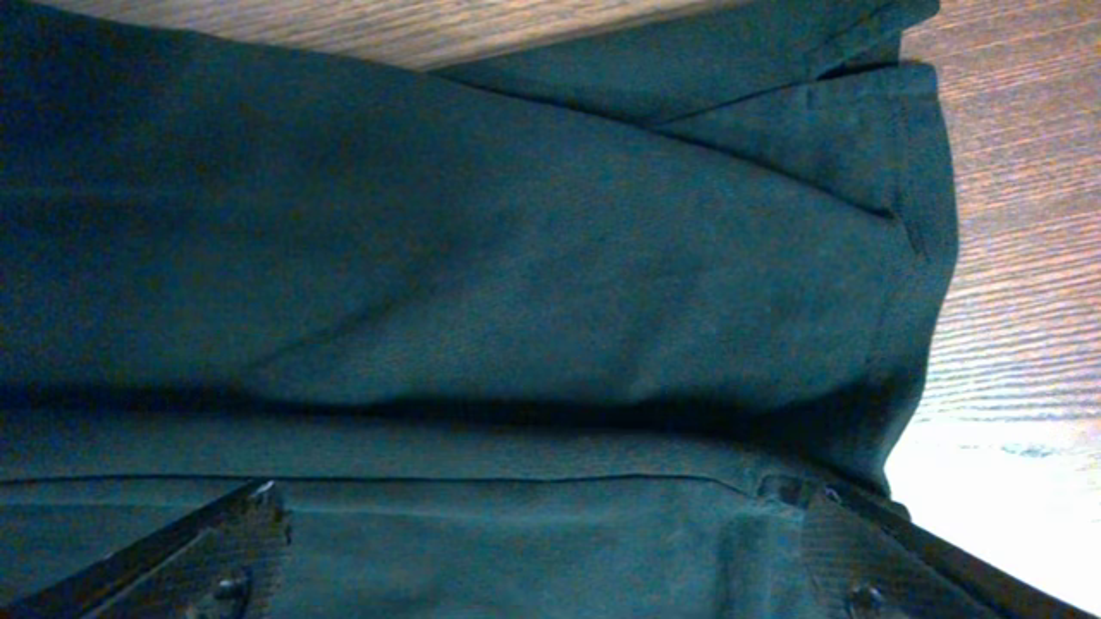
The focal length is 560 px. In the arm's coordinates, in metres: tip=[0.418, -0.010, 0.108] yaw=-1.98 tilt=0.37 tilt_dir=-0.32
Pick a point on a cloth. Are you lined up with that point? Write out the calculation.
Cloth: pixel (572, 241)
Going straight down, the gripper lands at: (557, 383)
Offset right in the image ≈ 0.004 m
Offset up in the image ≈ 0.053 m
Image right, in the arm's axes = (cos(yaw), sin(yaw)) = (cos(-1.98), sin(-1.98)) = (-0.398, -0.917)
Image up, in the arm's axes = (-sin(yaw), cos(yaw)) = (0.917, -0.398)
Move = offset right × image right + offset up × image up = 0.004 × (-0.398, -0.917) + 0.053 × (0.917, -0.398) = (0.047, -0.025) m
New position = tip + move = (0.418, -0.010) + (0.047, -0.025) = (0.465, -0.035) m
Length of the move = √(0.047² + (-0.025)²) = 0.053 m
Lined up (within 0.02 m)? 0.053 ≥ 0.02, so no
